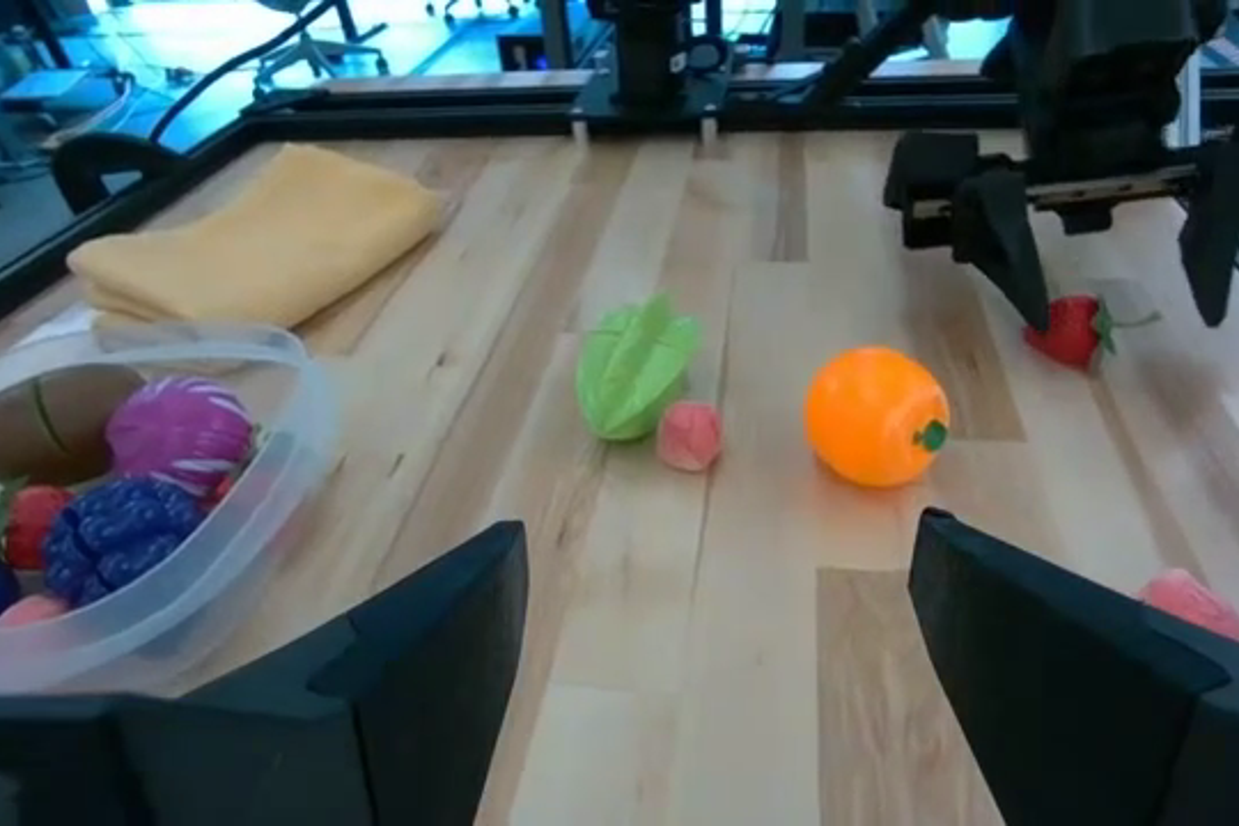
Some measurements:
Any idea how wide the orange toy fruit @ <875, 398> is? Answer in a sentence.
A grasp on the orange toy fruit @ <875, 398> requires a jaw opening of about 5.4 centimeters.
How far from the camera would you say the orange toy fruit @ <875, 398> is? Answer in a sentence.
The camera sees the orange toy fruit @ <875, 398> at a depth of 28.3 centimeters.
